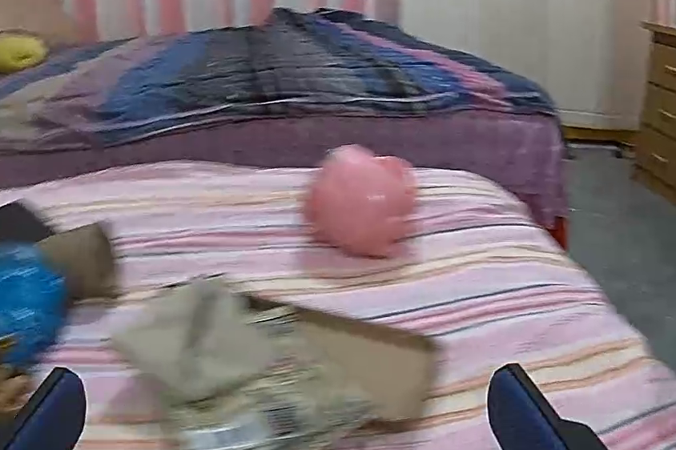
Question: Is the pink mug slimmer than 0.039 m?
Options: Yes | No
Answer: No

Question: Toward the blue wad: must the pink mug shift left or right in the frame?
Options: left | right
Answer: left

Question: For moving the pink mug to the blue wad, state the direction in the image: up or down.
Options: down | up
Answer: down

